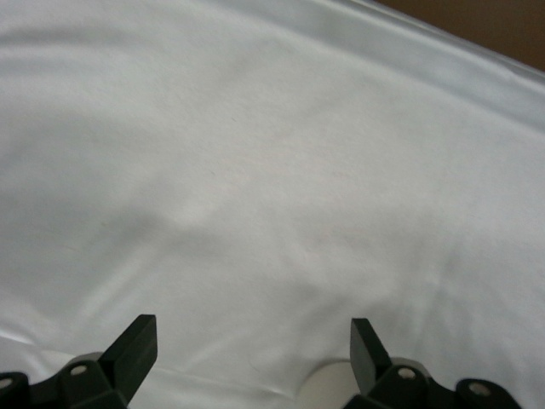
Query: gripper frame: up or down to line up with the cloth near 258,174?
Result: up
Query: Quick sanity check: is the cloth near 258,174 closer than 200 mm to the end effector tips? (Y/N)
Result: Y
